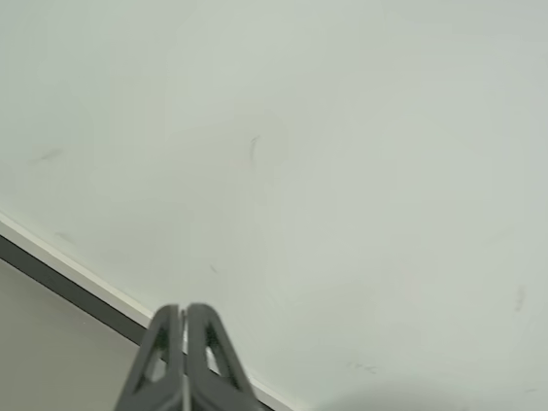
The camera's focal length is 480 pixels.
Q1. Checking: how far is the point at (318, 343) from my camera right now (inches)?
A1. ~29.7 inches.

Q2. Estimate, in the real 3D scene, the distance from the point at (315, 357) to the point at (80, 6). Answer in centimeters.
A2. ~59.5 centimeters.

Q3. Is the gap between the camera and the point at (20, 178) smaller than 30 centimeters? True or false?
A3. False.

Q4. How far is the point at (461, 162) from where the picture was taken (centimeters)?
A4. ~63.4 centimeters.

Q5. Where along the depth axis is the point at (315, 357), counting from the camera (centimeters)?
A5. ~76.9 centimeters.

